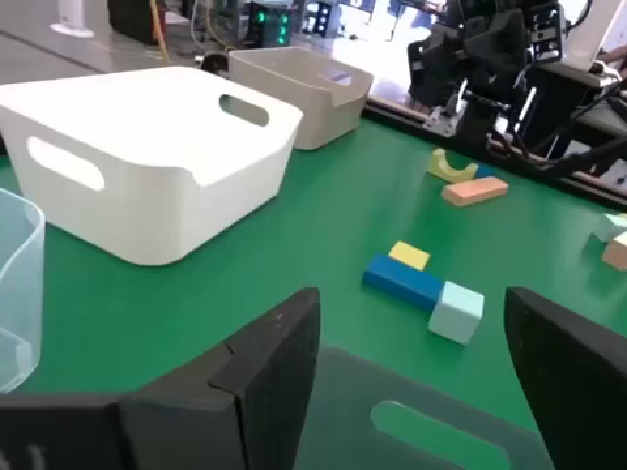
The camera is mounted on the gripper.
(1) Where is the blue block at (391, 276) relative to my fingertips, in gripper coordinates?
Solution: In the end effector's own frame, reaching the blue block at (391, 276) takes a move of 0.1 inches to the right, 3.3 inches down and 8.1 inches forward.
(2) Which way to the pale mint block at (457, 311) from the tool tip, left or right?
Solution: Should be right.
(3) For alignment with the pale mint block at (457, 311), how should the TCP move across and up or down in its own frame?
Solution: It's 1.9 inches to the right and 3.7 inches down in the gripper's frame.
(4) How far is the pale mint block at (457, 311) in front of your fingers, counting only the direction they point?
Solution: I'd say 6.5 inches.
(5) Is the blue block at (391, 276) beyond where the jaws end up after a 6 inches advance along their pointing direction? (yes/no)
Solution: yes
